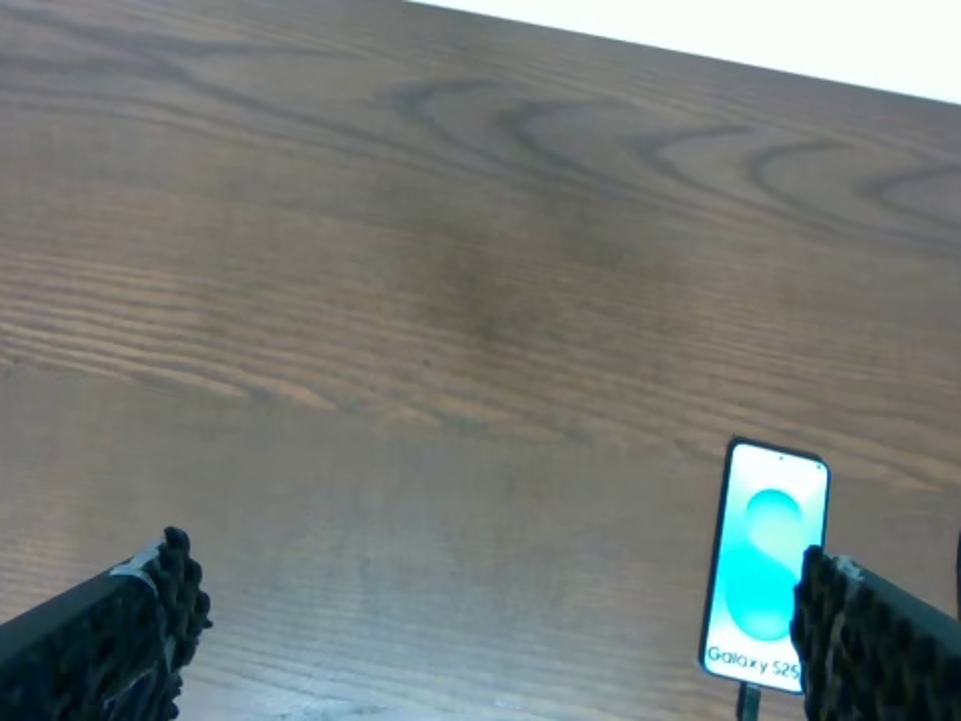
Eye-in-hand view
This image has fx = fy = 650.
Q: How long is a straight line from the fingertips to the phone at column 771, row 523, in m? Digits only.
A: 0.412
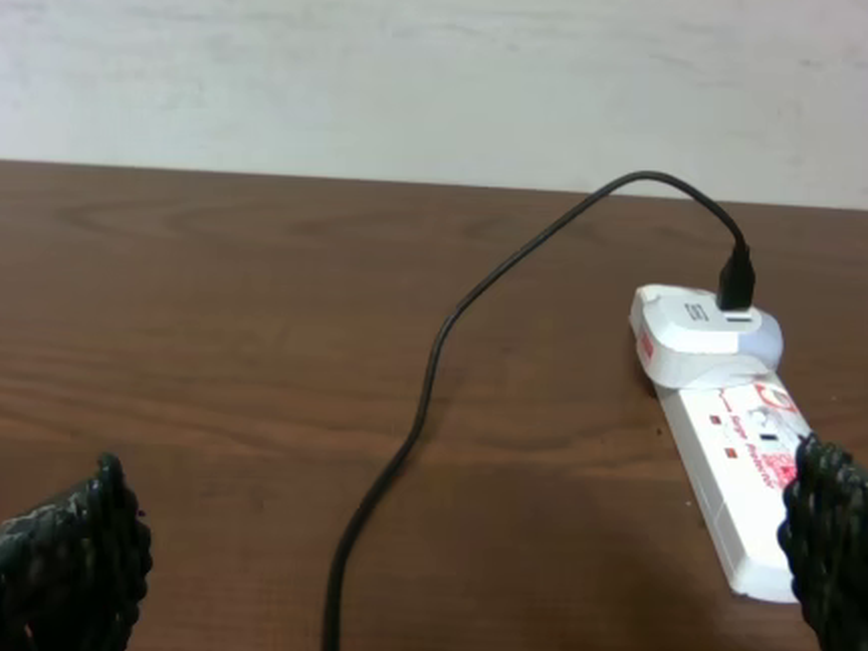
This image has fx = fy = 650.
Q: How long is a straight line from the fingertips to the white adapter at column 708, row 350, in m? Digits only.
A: 0.270
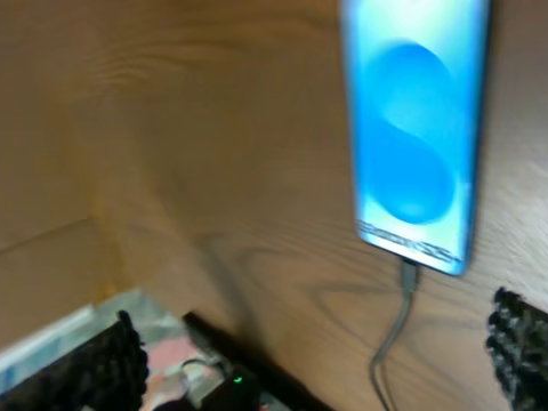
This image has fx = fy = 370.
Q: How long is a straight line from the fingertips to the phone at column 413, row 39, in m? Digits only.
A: 0.151
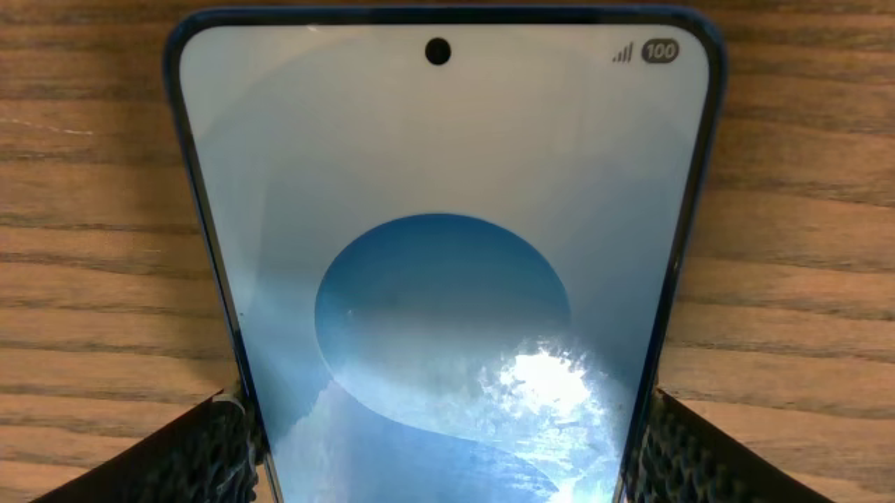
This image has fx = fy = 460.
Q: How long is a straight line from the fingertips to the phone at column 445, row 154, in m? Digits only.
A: 0.056
